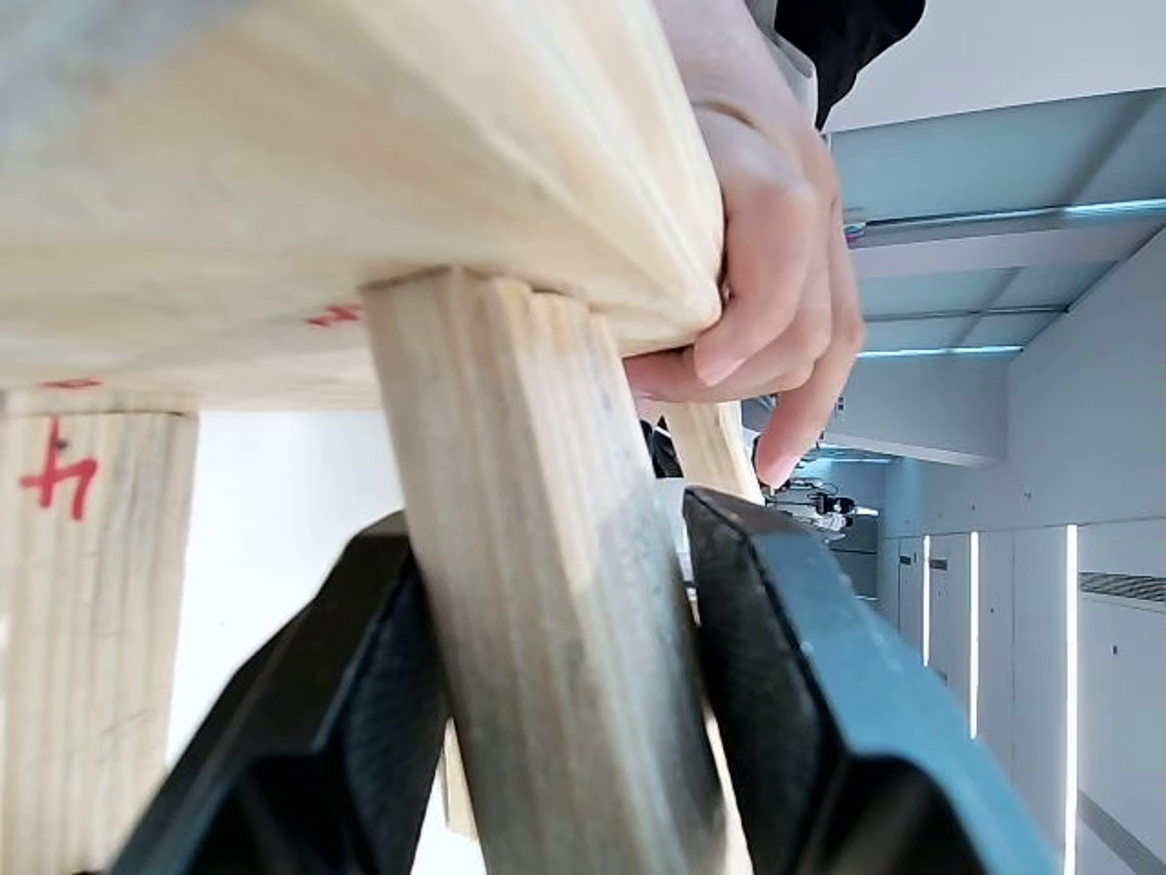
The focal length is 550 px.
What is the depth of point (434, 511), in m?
0.066
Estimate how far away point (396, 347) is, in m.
0.067
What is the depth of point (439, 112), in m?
0.044
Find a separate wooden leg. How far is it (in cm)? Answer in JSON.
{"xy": [536, 524], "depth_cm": 6.3}
